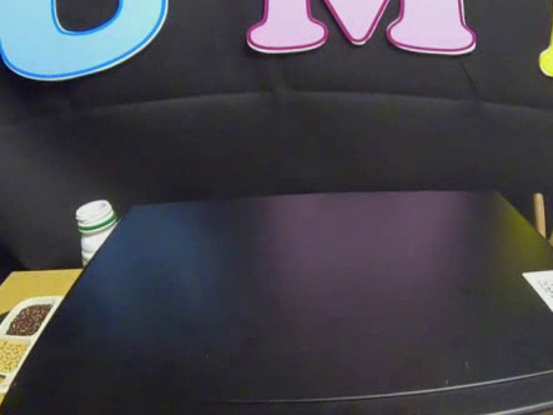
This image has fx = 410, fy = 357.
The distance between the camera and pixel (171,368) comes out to 16.0cm.
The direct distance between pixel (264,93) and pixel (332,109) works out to 10.9cm.
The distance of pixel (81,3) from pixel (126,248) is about 51.4cm.
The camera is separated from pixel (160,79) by 57.9cm.
